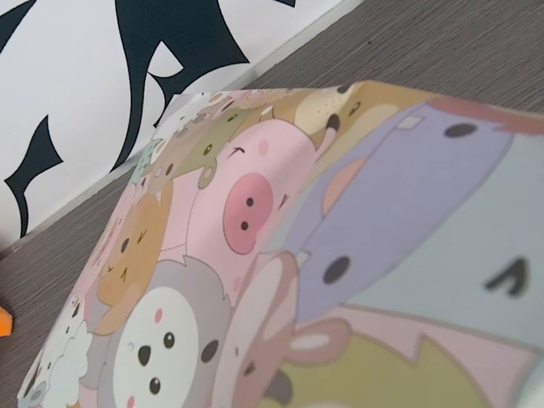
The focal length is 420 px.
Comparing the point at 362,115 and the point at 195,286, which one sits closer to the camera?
the point at 362,115

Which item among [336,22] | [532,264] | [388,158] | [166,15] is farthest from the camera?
[336,22]

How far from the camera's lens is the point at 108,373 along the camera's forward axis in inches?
6.34

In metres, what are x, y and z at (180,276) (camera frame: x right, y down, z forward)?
(-0.035, 0.025, 0.154)

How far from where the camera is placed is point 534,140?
0.070 m

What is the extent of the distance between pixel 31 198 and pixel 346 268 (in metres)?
0.477

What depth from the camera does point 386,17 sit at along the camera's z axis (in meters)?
0.370

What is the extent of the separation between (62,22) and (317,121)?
295 millimetres

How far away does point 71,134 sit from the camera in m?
0.414

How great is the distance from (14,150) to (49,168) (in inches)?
1.64

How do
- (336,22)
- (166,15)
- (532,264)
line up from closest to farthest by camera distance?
1. (532,264)
2. (166,15)
3. (336,22)

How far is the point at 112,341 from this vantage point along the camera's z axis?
16.6cm

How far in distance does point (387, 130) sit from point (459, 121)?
1.8 cm

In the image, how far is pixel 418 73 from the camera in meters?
0.341

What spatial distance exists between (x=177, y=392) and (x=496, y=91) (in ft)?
0.948

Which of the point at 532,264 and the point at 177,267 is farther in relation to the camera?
the point at 177,267

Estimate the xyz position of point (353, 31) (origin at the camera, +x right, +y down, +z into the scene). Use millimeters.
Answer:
(69, -141, 378)

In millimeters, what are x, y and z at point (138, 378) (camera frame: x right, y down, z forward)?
(-49, 59, 148)

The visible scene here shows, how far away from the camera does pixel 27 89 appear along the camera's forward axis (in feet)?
1.186

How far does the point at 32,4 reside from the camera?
1.027 ft

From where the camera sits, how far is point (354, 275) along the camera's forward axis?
0.242 feet

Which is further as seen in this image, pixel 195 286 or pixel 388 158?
pixel 195 286

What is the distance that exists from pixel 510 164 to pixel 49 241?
1.532 ft
